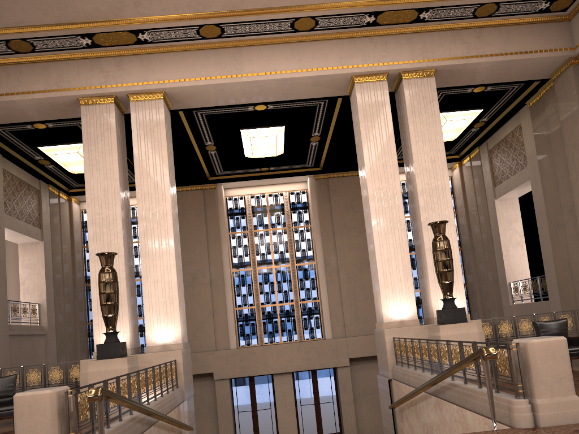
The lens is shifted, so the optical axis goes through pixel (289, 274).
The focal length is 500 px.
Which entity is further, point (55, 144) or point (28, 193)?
point (28, 193)

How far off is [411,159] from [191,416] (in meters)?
7.03

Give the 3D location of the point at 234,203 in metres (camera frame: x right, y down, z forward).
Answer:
(-1.96, -2.53, 17.74)

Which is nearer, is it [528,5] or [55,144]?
[528,5]

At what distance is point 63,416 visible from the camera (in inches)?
186

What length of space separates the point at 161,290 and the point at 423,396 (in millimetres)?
5407

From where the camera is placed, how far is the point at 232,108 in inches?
469

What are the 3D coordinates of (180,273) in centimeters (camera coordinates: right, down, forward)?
(-229, -1, 1050)

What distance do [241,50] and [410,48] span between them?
3.57 metres

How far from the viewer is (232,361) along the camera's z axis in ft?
53.0

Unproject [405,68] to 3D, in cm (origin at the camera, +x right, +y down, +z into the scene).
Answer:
(245, -435, 1050)

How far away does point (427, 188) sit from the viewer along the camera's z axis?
10.4 meters

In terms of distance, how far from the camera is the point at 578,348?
868cm

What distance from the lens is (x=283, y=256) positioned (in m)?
17.6

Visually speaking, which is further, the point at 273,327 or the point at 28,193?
the point at 273,327

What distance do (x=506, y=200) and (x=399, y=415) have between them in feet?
29.9

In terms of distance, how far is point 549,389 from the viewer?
4.72 meters

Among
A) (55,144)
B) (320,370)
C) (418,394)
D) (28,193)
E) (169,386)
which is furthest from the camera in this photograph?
(320,370)

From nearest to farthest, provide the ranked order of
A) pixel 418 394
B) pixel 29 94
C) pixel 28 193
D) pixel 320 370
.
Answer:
1. pixel 418 394
2. pixel 29 94
3. pixel 28 193
4. pixel 320 370

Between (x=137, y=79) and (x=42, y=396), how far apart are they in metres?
7.76

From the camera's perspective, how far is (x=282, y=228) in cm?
1769

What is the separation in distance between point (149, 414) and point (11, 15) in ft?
25.6

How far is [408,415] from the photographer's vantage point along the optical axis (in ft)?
28.2
